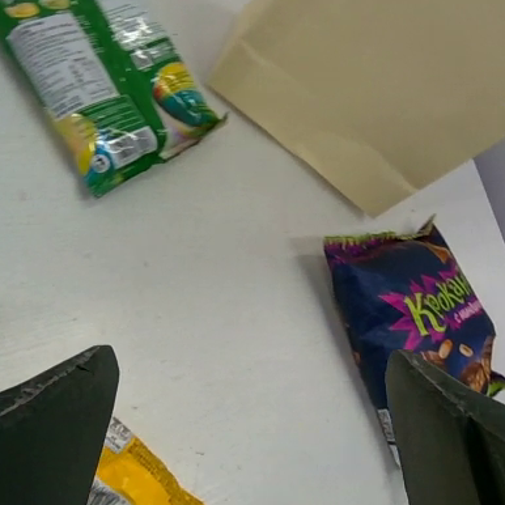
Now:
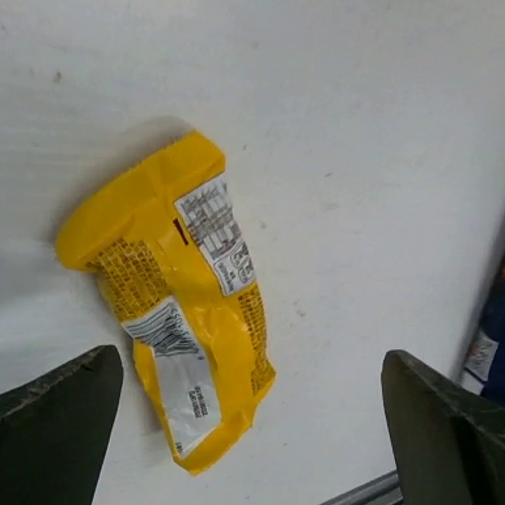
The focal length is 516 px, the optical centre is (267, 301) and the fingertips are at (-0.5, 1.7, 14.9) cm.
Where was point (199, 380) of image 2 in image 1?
out of view
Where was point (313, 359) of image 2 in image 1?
[233, 482]
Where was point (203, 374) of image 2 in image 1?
out of view
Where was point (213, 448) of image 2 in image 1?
out of view
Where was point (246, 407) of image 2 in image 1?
out of view
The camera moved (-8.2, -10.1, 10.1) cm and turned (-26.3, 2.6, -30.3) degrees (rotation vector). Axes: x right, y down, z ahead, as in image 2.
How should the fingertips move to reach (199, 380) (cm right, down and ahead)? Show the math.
Same point in image 1: out of view, so can't triangulate
Depth ≈ 20.4 cm
Right of the camera = (x - centre x) × depth / focal length = (199 - 267) × 20.4 / 516 = -2.7 cm
Down from the camera = (y - centre y) × depth / focal length = (380 - 301) × 20.4 / 516 = 3.1 cm
Offset = (right, down, depth) - fingertips = (-2.7, 3.1, 20.4) - (-0.5, 1.7, 14.9) = (-2.2, 1.4, 5.5) cm
Between the fingers? no
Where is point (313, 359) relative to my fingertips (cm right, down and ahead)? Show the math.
Same point in image 1: (233, 482)
Lens distortion: small
With the camera's turn undone = (233, 482) rotated by (26.3, -2.6, 30.3) degrees = (189, 202)
Disparity in y = 202 - 359 = -157 px
Pixels from centre = 202 - 301 = -99 px
Depth = (focal length × move down - pixels from centre × move ahead) / disparity = (516 × (-10.1) - (-99) × 10.1) / (-157) = (-5211.6 - (-999.9)) / (-157) = -4211.7 / (-157) = 26.8 cm
Right of the camera = (x - centre x) × depth / focal length = (313 - 267) × 26.8 / 516 = 2.4 cm
Down from the camera = (y - centre y) × depth / focal length = (359 - 301) × 26.8 / 516 = 3.0 cm
Offset = (right, down, depth) - fingertips = (2.4, 3.0, 26.8) - (-0.5, 1.7, 14.9) = (2.9, 1.3, 11.9) cm
Between the fingers? no
